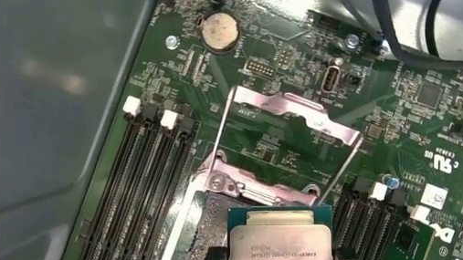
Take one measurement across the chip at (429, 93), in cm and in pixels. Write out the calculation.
Physical span: about 1.2 cm
Opposite edges: (426, 105), (433, 84)
Span in the image = sqrt((433 - 426)^2 + (105 - 84)^2) = 22 px
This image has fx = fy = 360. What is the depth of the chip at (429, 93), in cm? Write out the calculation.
Distance = focal length * physical span / span in the image = 360 * 1.2 / 22 = 19.6 cm
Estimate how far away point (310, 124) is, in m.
0.203
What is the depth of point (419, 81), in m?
0.204
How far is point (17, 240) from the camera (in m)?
0.156
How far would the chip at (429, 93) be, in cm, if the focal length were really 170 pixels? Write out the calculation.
Distance = focal length * physical span / span in the image = 170 * 1.2 / 22 = 9.3 cm
